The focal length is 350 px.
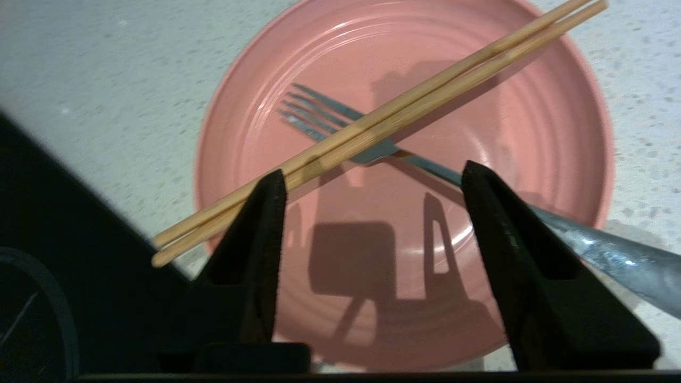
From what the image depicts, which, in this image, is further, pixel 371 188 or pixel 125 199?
pixel 125 199

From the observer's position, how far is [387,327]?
0.549 feet

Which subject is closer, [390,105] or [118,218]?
[390,105]

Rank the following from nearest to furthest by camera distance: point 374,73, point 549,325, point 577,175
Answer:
1. point 549,325
2. point 577,175
3. point 374,73

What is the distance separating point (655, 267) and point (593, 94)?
0.071m

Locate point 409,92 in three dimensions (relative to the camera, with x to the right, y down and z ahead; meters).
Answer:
(0.032, -0.047, 0.157)

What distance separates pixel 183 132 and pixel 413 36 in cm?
15.8

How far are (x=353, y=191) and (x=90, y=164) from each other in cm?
19.8

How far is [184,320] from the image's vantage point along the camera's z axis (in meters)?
0.072

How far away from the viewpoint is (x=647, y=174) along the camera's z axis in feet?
0.514

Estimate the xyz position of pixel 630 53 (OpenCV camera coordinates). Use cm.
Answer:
(14.2, -7.0, 16.7)

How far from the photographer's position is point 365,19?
0.637ft

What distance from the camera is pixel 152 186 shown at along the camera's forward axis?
230 mm

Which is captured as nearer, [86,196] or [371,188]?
[371,188]

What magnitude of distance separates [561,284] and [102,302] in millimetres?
248

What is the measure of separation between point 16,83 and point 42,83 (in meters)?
0.028

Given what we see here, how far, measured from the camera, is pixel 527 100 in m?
0.167

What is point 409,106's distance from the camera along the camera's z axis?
0.157 m

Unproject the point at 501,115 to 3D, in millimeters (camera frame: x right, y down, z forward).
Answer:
(81, -40, 172)

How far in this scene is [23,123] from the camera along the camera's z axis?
274 mm

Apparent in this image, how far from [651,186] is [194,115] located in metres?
0.256

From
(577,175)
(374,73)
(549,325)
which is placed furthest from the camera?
(374,73)

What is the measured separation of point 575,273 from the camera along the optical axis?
8.0 centimetres
